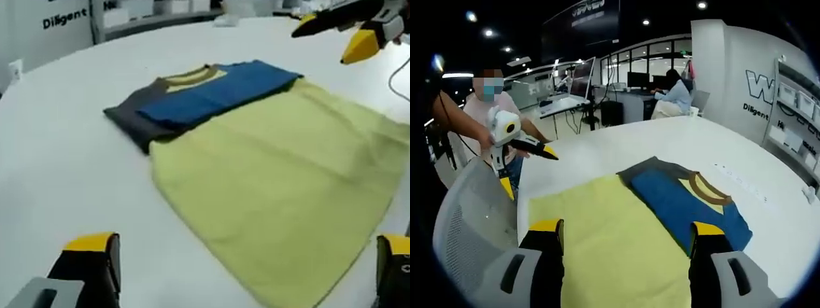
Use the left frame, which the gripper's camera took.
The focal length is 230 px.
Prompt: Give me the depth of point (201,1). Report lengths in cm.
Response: 217.3

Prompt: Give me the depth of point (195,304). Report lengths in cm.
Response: 14.2

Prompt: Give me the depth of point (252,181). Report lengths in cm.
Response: 22.9

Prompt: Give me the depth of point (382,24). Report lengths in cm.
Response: 15.0

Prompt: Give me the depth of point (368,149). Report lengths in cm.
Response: 24.9

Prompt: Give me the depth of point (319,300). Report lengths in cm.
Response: 13.0

